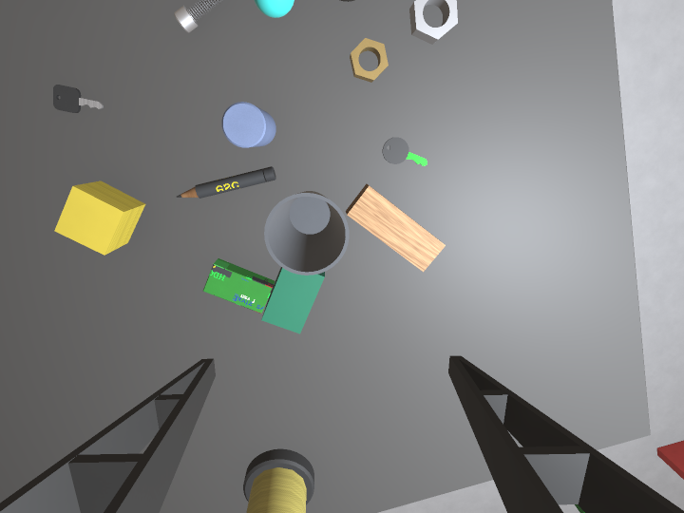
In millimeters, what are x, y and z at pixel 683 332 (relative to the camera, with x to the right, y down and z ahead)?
(1291, 289, 1493)

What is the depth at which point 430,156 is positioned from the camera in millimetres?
413

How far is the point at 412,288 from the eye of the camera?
0.454 metres

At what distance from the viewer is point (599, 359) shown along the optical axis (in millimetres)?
494

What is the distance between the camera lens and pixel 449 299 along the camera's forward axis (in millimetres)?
460

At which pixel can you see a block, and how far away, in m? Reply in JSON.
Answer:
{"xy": [292, 299], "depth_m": 0.385}

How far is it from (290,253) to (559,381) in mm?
386

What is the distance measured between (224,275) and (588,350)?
0.446 metres

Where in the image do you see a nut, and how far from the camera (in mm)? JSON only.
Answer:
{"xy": [379, 54], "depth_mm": 370}

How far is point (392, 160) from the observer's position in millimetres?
409

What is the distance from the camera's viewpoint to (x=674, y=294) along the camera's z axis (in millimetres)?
1445

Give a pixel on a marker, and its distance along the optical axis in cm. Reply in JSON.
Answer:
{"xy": [231, 183], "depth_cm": 39.6}

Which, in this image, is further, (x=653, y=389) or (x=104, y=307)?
(x=653, y=389)

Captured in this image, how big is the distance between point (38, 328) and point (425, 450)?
1.603 ft

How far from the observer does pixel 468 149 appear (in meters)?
0.413

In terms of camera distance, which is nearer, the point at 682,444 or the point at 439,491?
the point at 439,491

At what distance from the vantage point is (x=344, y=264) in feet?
1.448

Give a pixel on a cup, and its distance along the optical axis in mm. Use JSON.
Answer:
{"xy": [306, 234], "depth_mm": 425}

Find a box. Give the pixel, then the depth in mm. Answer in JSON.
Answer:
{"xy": [238, 285], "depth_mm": 418}

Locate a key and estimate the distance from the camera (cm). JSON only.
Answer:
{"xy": [400, 152], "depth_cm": 40.7}

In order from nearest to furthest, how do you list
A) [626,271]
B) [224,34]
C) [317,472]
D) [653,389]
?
[224,34], [626,271], [317,472], [653,389]

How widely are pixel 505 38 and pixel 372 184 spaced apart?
190 millimetres

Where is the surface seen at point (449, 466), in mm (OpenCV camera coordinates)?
(144, 282, 529)
